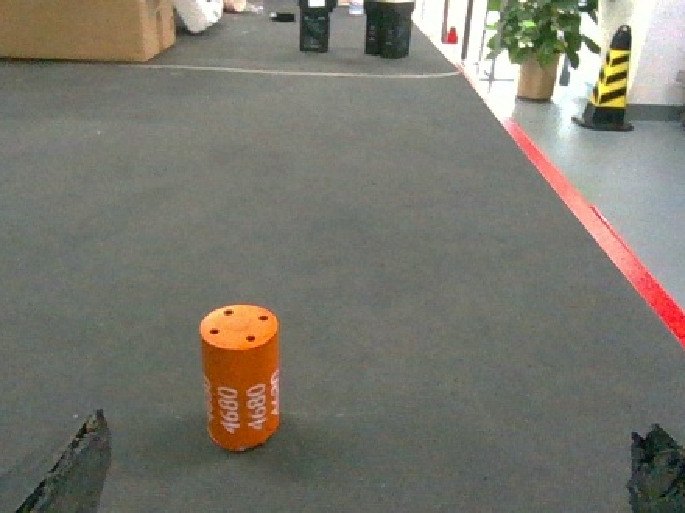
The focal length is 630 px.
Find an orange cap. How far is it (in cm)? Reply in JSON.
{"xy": [240, 378], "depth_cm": 35.2}
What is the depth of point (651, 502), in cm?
9.3
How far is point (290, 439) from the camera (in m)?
0.389
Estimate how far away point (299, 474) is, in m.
0.364
